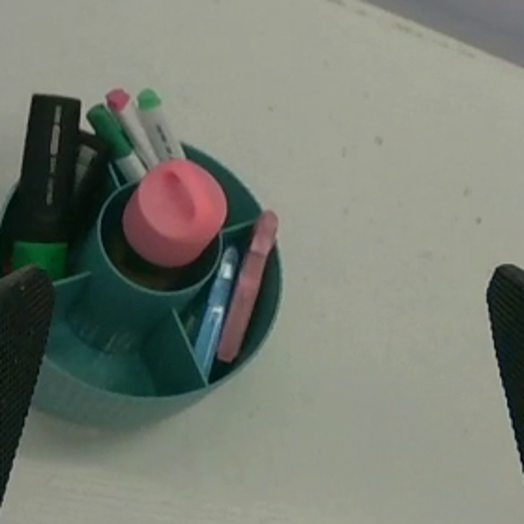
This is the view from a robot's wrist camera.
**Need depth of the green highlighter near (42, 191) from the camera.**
35.3 centimeters

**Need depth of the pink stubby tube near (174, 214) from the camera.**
31.9 centimeters

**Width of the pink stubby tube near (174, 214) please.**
4.0 centimeters

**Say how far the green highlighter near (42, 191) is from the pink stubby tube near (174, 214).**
7.9 centimeters

